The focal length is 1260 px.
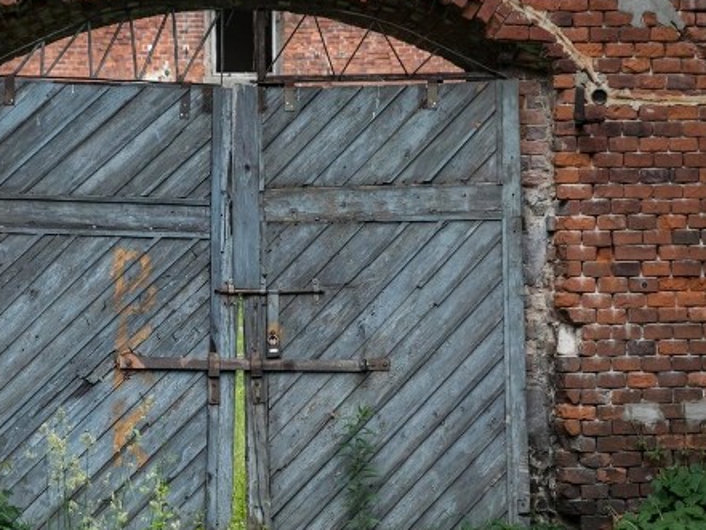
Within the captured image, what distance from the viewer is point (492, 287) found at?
20.2ft

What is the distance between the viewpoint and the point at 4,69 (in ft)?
33.0

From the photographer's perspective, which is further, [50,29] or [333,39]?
[333,39]

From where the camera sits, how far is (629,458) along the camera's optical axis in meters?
6.05

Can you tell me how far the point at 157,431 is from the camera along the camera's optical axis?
598 centimetres

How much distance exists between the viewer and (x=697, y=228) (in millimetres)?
6110

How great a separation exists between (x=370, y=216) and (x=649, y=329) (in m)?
1.42

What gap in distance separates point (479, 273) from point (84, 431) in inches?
80.2

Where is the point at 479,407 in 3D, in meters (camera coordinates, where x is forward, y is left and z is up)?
(6.14, -0.61, -0.68)

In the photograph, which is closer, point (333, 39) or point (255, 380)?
point (255, 380)

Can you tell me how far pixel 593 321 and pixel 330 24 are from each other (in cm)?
734

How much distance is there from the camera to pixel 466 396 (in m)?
6.14

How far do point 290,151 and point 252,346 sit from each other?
963 millimetres

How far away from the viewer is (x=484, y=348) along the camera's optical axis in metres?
6.16

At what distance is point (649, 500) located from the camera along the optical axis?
233 inches

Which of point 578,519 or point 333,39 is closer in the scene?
point 578,519

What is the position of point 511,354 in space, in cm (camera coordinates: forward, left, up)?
(615, -76, -43)

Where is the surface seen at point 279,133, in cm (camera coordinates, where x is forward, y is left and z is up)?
(611, 36, 64)

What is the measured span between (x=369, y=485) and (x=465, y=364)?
0.74 meters

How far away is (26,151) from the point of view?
19.5ft

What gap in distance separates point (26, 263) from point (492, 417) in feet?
7.70
